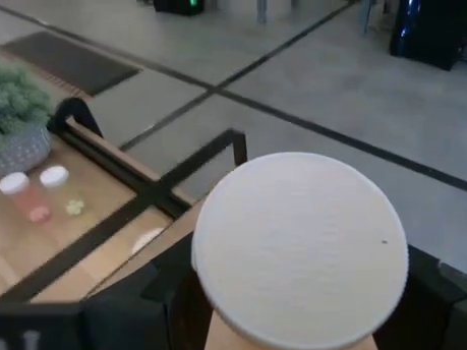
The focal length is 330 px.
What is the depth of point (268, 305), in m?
0.069
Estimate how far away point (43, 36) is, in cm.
302.6
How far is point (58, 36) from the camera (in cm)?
301.3
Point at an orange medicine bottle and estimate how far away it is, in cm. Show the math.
Position in the image: (300, 249)
Edge pixels: (206, 200), (397, 304)
Apparent span = √((397 − 206)² + (304 − 200)²) = 217 px
True span ≈ 4.8 cm
Depth = focal length × true span / apparent span = 330 × 4.8 / 217 = 7.3 cm
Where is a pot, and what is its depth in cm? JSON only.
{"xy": [22, 152], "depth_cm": 41.8}
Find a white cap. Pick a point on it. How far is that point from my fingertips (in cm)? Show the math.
Where the fingertips would meet: at (289, 239), depth ≈ 10.9 cm
White cap: at (300, 304), depth ≈ 6.9 cm
Forward = object depth − fingertip depth = 6.9 − 10.9 = -4.0 cm
Right of the fingertips ≈ -0.2 cm
Down from the fingertips ≈ 0.7 cm
Distance = √(forward² + right² + down²) = √((-4.0)² + (-0.2)² + 0.7²) = 4.1 cm
